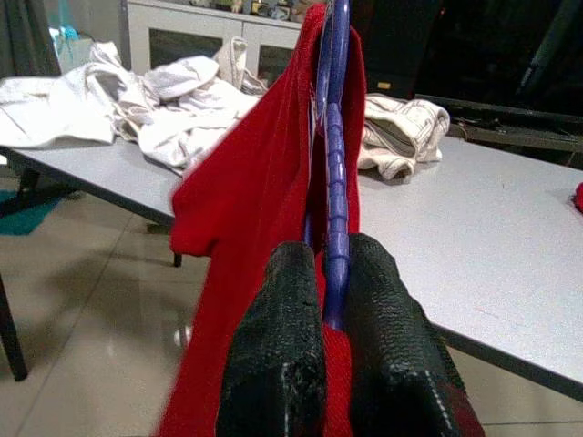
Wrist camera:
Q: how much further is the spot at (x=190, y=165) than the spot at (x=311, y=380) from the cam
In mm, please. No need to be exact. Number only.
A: 385
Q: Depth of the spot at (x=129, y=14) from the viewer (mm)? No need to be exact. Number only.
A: 1216
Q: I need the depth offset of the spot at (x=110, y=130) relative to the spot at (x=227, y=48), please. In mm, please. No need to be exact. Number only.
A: -100
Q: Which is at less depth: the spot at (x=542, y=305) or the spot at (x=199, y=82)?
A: spot at (x=542, y=305)
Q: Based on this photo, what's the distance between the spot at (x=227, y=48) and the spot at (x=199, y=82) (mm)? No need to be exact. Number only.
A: 98
